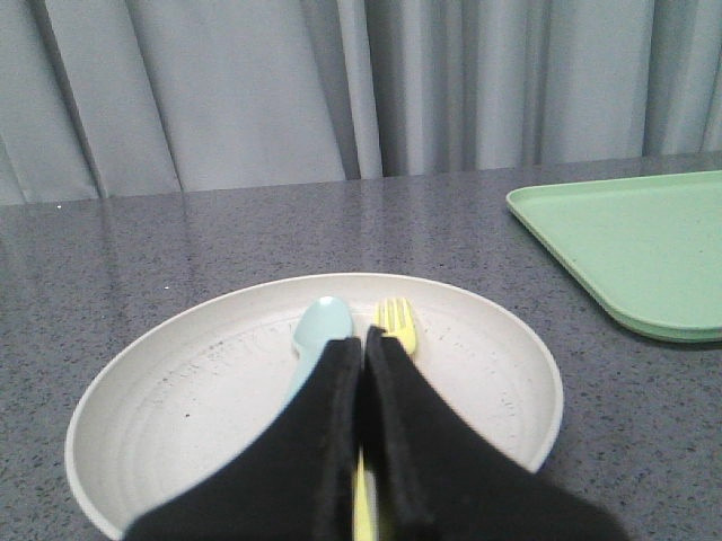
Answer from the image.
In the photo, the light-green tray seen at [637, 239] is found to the right of the gripper.
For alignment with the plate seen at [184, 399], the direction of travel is left.
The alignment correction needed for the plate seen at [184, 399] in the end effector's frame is 8 centimeters left and 9 centimeters down.
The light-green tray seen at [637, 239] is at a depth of 42 centimeters.
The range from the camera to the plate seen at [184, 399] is 27 centimeters.
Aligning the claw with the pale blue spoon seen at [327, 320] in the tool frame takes 2 centimeters left and 8 centimeters down.
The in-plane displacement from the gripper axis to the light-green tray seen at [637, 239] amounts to 21 centimeters right and 7 centimeters down.
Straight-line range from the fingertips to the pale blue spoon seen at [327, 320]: 20 centimeters.
